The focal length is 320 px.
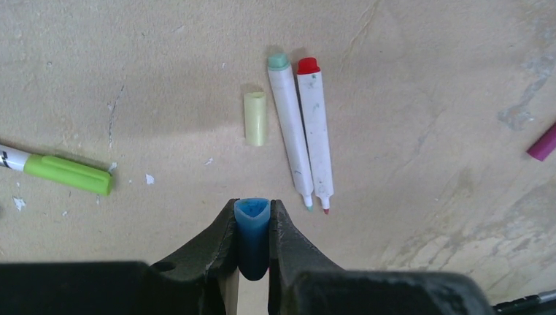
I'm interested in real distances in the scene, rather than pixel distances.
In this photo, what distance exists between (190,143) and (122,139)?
37 mm

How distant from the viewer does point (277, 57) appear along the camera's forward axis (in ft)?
0.55

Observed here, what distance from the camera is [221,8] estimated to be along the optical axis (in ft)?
0.51

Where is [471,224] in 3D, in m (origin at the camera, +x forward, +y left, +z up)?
(0.292, -0.180, -0.062)

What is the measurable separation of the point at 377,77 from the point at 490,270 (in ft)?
0.91

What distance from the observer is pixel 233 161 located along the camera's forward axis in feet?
0.65

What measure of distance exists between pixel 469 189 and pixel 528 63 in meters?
0.11

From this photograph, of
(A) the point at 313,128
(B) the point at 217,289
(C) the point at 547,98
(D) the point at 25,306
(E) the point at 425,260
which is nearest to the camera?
(D) the point at 25,306

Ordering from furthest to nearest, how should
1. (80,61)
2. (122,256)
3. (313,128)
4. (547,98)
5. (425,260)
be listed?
1. (425,260)
2. (547,98)
3. (122,256)
4. (313,128)
5. (80,61)

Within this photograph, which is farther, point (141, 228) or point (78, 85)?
point (141, 228)

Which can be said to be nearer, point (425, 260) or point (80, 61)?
point (80, 61)

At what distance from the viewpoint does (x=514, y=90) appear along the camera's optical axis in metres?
0.23

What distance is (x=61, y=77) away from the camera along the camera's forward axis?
152 millimetres

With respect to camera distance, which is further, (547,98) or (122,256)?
(547,98)

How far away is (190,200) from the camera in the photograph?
0.664ft

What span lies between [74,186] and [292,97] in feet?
0.42

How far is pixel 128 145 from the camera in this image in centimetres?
17.6

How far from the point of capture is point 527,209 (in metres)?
0.30

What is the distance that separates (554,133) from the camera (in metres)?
0.25

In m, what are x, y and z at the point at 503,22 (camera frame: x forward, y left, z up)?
(0.201, -0.146, 0.087)

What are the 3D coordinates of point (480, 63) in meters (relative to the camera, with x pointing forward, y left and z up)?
(0.211, -0.137, 0.064)

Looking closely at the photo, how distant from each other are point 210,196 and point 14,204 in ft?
0.36

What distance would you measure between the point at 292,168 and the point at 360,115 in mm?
56
